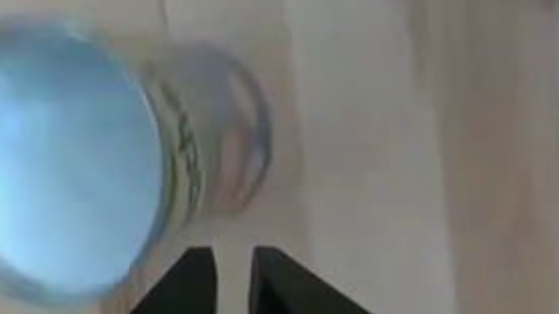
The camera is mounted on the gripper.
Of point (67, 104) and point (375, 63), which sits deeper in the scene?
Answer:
point (375, 63)
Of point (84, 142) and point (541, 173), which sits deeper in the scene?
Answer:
point (541, 173)
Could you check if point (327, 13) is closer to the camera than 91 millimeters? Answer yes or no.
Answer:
no
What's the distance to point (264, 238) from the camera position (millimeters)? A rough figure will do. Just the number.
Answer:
235
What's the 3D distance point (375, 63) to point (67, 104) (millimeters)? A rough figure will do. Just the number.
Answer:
113
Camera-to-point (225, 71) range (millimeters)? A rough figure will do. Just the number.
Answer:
229
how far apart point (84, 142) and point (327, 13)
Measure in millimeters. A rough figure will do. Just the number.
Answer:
110
